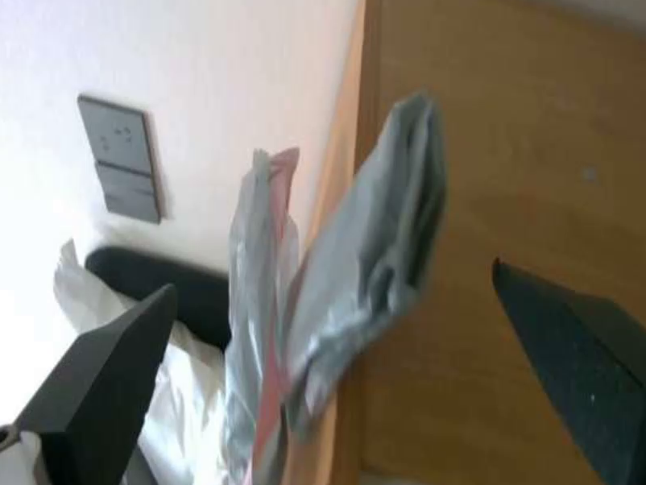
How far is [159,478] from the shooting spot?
2.130 feet

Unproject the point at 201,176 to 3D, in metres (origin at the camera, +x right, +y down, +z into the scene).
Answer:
(-0.175, -0.072, 0.554)

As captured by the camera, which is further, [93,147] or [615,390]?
[93,147]

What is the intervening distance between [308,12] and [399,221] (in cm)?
31.1

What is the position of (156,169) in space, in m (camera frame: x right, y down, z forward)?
(-0.242, -0.080, 0.555)

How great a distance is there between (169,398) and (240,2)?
1.598 feet

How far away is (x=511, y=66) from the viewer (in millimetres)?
309

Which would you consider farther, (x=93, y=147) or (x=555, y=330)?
(x=93, y=147)

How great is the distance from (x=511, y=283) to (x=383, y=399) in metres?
0.074

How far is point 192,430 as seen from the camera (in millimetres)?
627

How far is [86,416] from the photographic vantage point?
7.5 centimetres

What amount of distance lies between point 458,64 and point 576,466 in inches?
8.29

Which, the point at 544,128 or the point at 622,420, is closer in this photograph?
the point at 622,420

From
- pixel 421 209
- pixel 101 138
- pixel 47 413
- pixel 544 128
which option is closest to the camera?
pixel 47 413

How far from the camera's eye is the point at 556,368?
0.097m

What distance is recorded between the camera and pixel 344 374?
16.9cm

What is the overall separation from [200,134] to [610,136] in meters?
0.430

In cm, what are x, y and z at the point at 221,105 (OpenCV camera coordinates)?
(-12.4, -12.5, 47.0)

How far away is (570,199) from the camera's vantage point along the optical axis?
253 millimetres

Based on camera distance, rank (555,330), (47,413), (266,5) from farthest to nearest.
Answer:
1. (266,5)
2. (555,330)
3. (47,413)

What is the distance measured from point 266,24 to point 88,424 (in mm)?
377

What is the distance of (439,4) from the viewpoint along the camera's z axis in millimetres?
328

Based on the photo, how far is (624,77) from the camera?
0.336m
